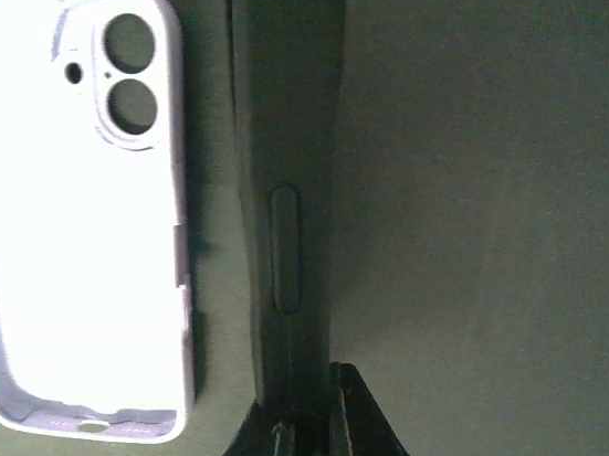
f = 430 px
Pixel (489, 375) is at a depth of 15 cm.
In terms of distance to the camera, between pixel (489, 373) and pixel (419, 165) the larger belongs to pixel (489, 373).
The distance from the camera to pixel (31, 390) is 16 cm.
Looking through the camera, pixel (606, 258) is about 14 cm away.
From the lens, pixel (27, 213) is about 14 cm away.
